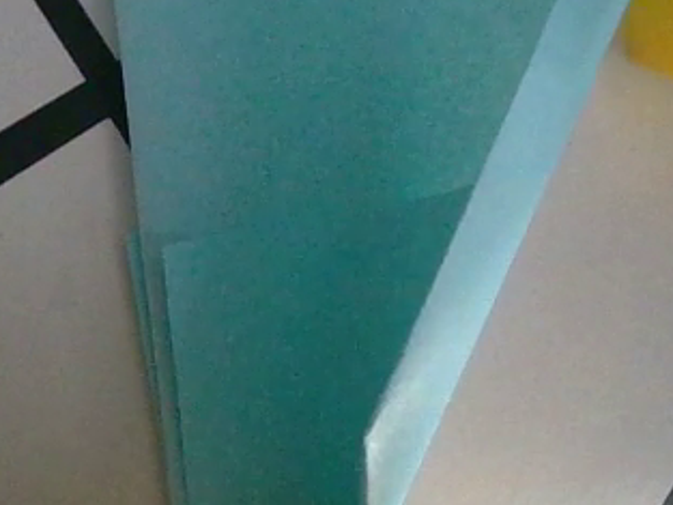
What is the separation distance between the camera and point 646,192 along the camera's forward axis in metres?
0.138

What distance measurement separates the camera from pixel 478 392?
112 mm

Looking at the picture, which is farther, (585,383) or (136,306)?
(585,383)

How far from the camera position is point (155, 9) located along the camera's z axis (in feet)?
0.280

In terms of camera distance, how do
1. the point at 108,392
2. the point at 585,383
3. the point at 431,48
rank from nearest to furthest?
the point at 108,392, the point at 431,48, the point at 585,383

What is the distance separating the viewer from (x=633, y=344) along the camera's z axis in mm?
133

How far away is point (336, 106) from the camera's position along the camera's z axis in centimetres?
9.5

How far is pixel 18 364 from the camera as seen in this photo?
0.077 m

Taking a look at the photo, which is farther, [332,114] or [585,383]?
[585,383]

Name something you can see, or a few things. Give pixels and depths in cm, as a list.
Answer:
- blue paper [312,136]: 9.3 cm

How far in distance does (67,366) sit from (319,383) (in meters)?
0.027

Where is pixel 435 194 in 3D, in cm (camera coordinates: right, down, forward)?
(1.2, -0.7, 10.2)

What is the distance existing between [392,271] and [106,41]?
0.130 ft

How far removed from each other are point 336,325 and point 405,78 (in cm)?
3.0

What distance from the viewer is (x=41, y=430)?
0.254 feet

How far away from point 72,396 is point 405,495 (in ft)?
0.143

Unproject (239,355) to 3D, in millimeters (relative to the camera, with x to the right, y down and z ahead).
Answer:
(-10, 11, 88)

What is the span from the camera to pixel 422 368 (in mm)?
103
